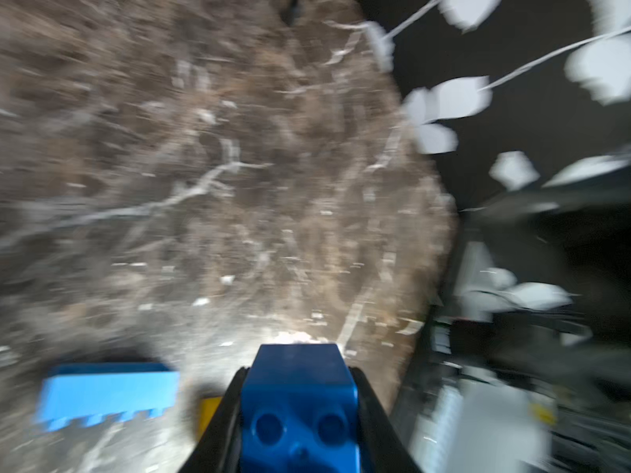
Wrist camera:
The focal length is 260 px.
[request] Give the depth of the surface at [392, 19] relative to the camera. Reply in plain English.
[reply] It's roughly 516 millimeters from the lens.
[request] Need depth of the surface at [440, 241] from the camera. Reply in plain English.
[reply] The depth is 527 millimeters.
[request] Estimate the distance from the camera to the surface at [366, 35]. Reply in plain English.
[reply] Roughly 474 millimeters from the viewpoint.
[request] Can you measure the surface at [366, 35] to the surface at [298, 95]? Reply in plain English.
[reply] Around 250 millimeters.
